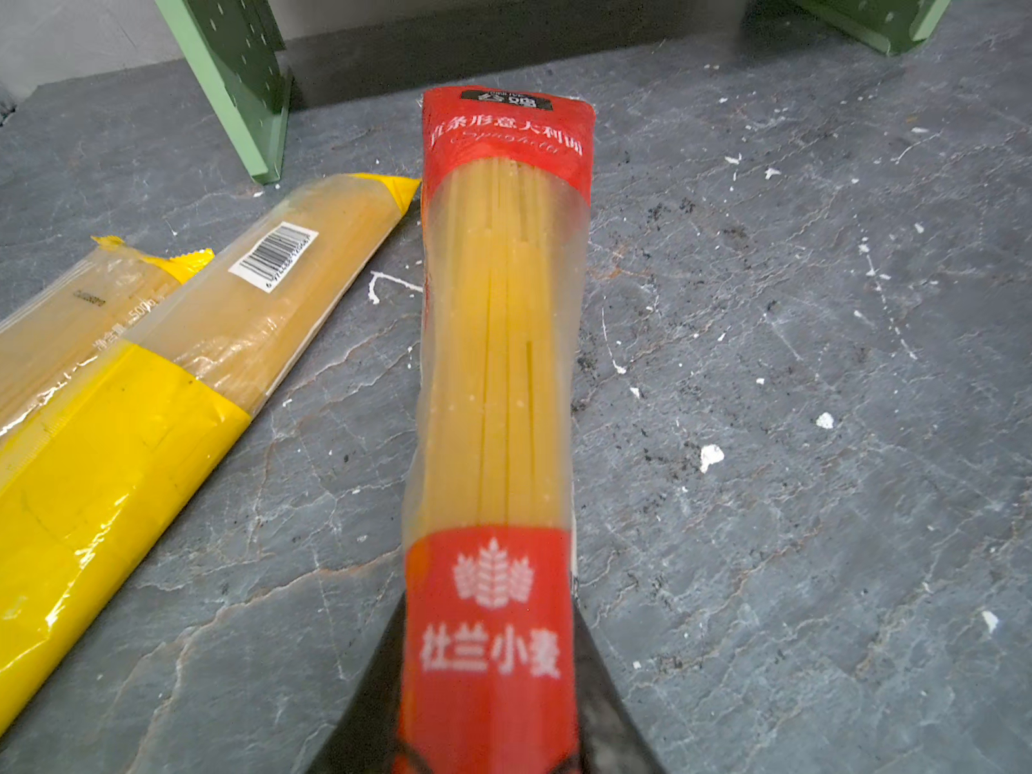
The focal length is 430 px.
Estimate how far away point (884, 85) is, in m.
0.319
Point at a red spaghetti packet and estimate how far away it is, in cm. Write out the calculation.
Position in the image: (489, 711)
Edge pixels: (405, 650), (572, 650)
Size in pixels = 572 - 405 = 167 px
Physical size ~ 2.1 cm
Depth = focal length * physical size / size in pixels = 430 * 2.1 / 167 = 5.4 cm
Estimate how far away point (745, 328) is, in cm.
21.0
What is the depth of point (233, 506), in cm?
18.2
